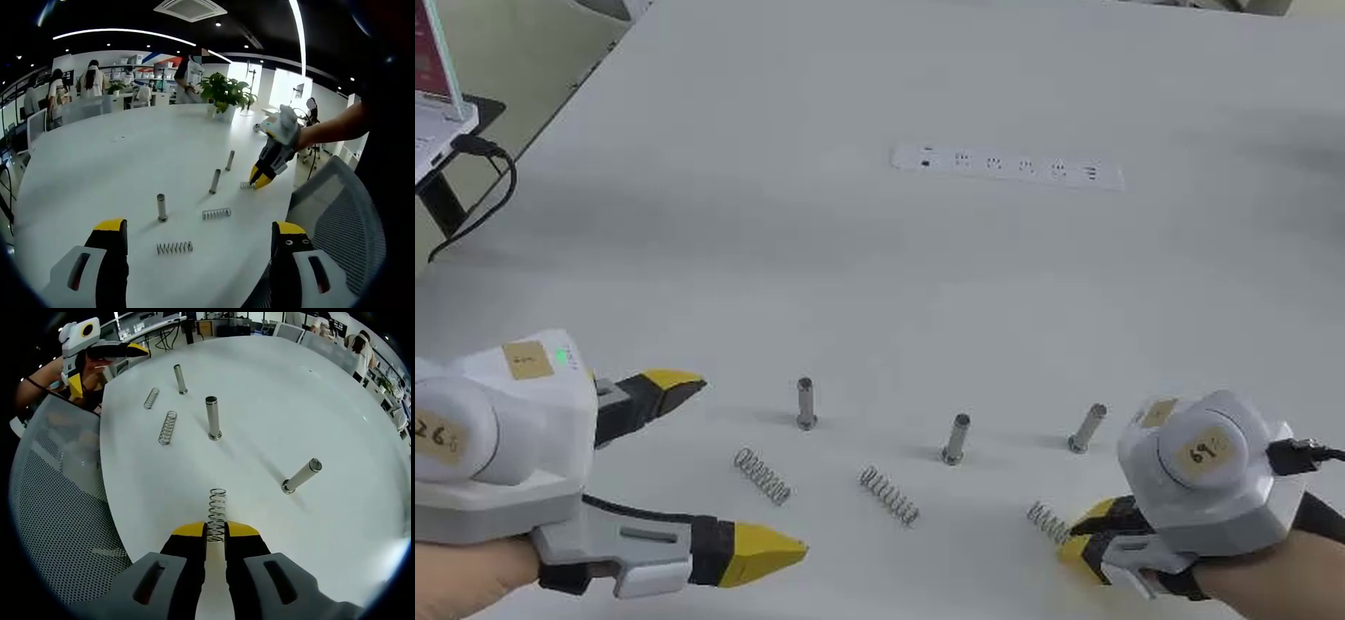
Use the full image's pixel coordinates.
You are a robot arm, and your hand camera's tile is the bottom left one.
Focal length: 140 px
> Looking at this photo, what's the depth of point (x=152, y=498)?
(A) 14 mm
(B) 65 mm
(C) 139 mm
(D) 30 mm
(C)
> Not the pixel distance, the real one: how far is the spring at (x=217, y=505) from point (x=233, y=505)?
16 mm.
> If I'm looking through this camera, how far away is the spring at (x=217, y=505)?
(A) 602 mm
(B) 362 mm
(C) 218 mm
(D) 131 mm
(D)
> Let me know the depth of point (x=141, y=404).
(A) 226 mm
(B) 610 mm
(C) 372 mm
(A)
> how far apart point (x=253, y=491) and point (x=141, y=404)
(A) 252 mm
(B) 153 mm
(A)
